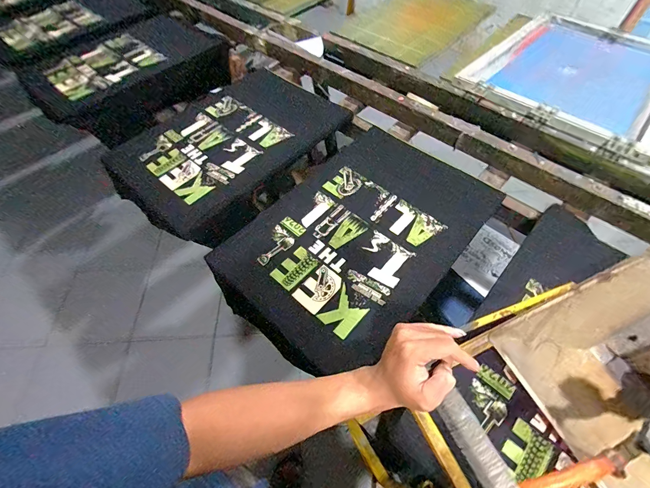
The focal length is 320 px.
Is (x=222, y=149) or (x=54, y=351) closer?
(x=222, y=149)

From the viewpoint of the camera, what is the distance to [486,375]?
54.5 centimetres

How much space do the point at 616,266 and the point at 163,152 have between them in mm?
1070

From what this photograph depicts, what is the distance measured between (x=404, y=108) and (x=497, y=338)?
68.6cm

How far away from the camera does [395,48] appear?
3.977 ft

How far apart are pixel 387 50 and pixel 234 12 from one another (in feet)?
2.487

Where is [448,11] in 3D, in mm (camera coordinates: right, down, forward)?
(477, -901, 1233)

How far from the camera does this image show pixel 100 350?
5.250ft

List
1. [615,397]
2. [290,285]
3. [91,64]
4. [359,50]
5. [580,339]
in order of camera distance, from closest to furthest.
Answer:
[615,397], [580,339], [290,285], [359,50], [91,64]

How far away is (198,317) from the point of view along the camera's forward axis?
61.68 inches

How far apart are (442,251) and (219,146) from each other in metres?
0.655

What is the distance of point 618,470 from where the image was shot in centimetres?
33.7

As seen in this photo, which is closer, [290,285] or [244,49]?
[290,285]

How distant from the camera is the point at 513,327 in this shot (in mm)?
532

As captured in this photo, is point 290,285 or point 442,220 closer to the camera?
point 290,285

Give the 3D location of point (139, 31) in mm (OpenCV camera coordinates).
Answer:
(-687, -786, 1179)

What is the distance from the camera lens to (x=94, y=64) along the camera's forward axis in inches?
47.93

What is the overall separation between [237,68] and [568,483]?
148.7 centimetres

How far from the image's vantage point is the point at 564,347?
0.472 metres

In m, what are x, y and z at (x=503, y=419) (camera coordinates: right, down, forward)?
(0.286, 0.280, 0.508)

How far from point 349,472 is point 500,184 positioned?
3.839 ft

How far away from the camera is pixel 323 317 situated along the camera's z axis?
60.6 cm

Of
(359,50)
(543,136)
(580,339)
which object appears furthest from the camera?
(359,50)
